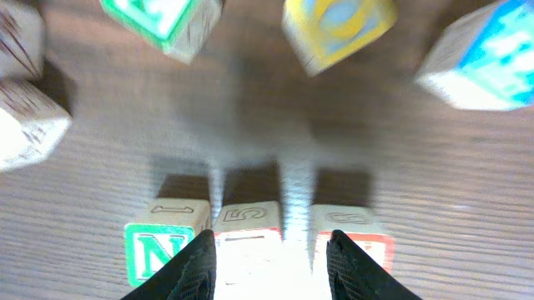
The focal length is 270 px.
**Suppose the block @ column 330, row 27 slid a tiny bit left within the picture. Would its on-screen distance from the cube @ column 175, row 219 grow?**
No.

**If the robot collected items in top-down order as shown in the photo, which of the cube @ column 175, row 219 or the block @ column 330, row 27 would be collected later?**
The cube.

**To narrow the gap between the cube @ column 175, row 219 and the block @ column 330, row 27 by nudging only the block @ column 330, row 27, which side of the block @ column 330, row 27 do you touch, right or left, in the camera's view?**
Right.

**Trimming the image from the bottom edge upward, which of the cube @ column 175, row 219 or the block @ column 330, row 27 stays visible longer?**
The block.

